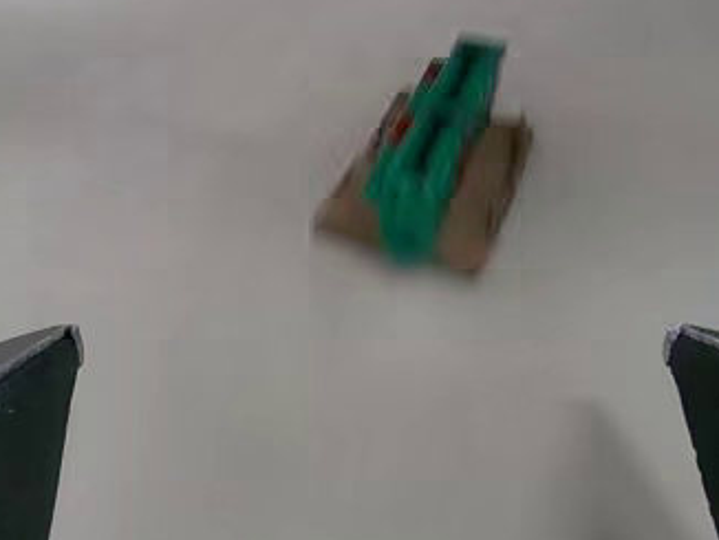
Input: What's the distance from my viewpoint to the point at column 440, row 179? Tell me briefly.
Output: Depth: 137 millimeters.
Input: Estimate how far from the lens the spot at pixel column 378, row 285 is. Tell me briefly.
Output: Maybe 138 millimeters.
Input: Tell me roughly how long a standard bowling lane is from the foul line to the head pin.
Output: About 18 metres (60 feet)
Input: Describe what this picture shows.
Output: A blurry view from between two dark gripper jaws shows a green object lying across a flat brown piece with a bit of red beside it, all on a plain pale surface.
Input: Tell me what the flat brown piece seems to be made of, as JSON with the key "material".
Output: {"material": "cardboard"}
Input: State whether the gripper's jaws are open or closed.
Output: The jaws are wide open, with one at each side of the view.
